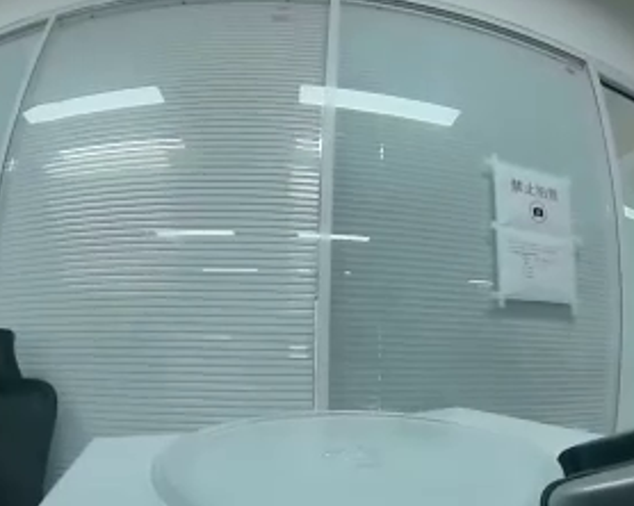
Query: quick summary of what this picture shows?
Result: An indoor view of a white table with a round pale disc on it, facing a glass partition with blinds and taped-up paper signs.
Query: How far is the surface at [532, 279] from where the picture was taken?
Result: 95.7 centimetres
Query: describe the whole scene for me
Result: A white table with a large round pale disc on it stands in front of a glass partition with horizontal blinds. Two sheets of paper are taped to the glass on the right, and ceiling lights reflect in the panes. Dark objects poke in at the left edge and the lower right corner.
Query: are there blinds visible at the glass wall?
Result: Yes, horizontal blinds show across the glass panels.
Query: 7 centimetres: is the surface at [505, 502] farther than that from the camera? Reply YES or NO.
Result: YES
Query: The surface at [482, 112] is less than 80 centimetres from camera, true? Reply YES or NO.
Result: NO
Query: As seen in the photo, which lies farther from the camera: the surface at [377, 461] or the paper notice located at [537, 245]?
Result: The paper notice located at [537, 245]
